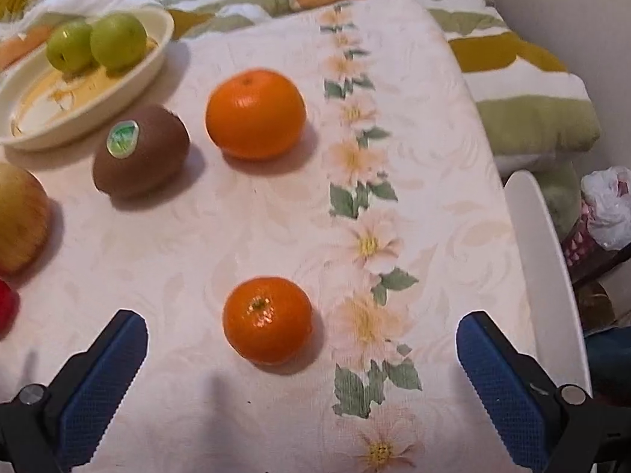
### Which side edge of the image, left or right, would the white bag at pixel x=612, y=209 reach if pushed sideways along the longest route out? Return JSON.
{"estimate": "left"}

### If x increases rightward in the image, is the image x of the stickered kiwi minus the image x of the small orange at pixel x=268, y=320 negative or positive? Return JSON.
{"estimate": "negative"}

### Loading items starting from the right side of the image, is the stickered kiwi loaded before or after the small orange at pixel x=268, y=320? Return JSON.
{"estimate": "after"}

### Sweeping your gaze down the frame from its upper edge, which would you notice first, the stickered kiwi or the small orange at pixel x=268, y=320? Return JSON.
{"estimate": "the stickered kiwi"}

